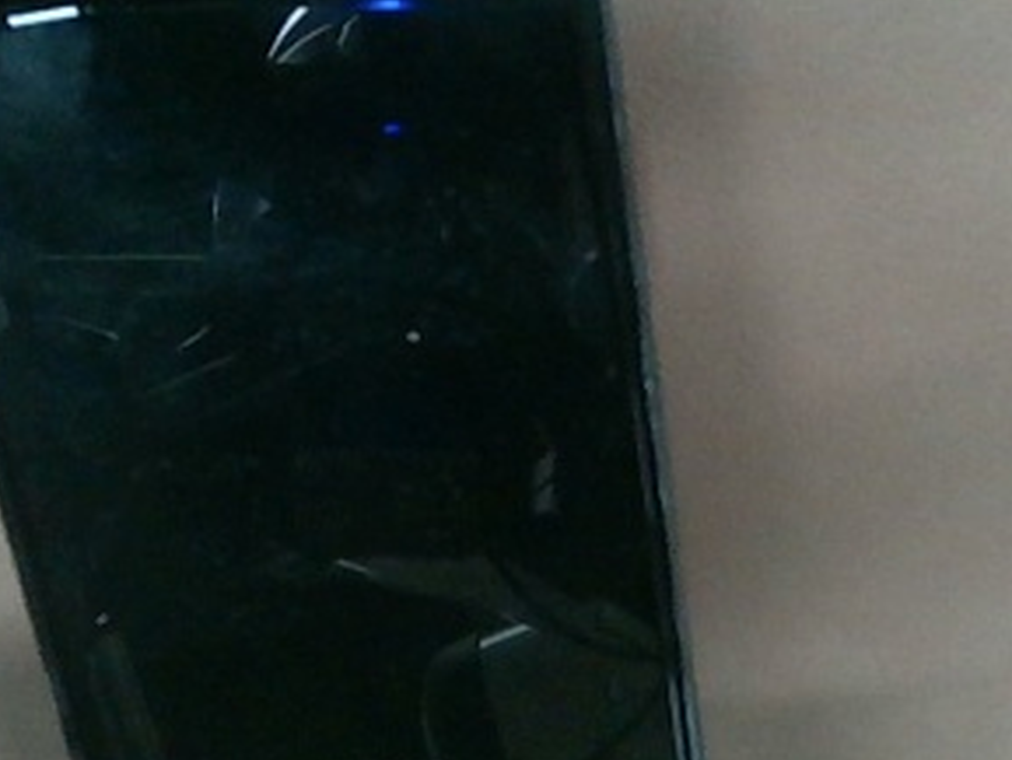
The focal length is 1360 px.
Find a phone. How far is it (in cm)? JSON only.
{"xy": [271, 211], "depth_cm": 12.5}
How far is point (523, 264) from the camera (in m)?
0.13
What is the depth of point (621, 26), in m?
0.14
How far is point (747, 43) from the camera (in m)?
0.14
